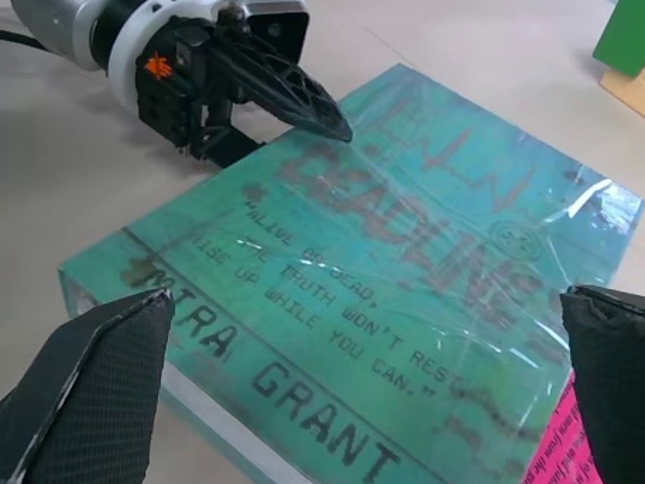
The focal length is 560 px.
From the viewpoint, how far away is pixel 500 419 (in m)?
0.17

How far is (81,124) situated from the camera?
12.57 inches

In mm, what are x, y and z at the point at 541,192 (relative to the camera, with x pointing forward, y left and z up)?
(254, -100, 22)

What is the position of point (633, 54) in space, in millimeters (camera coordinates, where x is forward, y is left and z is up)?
(459, -257, 155)

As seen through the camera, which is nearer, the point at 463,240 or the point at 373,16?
the point at 463,240

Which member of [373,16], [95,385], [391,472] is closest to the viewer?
[95,385]

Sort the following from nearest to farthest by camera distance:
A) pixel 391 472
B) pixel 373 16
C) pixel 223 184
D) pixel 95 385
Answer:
1. pixel 95 385
2. pixel 391 472
3. pixel 223 184
4. pixel 373 16

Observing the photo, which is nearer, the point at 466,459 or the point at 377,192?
the point at 466,459

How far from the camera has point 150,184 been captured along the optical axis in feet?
0.99

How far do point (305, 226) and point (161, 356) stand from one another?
11.7 cm

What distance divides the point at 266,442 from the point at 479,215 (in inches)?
5.31

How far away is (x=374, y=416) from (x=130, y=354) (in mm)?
97

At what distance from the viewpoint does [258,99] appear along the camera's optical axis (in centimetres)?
25.4

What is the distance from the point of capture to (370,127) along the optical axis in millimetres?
266

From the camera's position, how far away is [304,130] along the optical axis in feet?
0.83

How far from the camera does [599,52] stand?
476 millimetres

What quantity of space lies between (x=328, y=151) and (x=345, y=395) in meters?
0.12

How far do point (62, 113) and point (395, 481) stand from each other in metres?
0.28

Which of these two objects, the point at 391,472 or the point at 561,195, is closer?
the point at 391,472

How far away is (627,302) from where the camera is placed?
8.4 centimetres

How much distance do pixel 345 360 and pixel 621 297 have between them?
97mm

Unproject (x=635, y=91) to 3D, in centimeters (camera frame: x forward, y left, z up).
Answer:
(47.8, -27.0, 13.0)

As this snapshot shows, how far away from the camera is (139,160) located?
31.2 centimetres
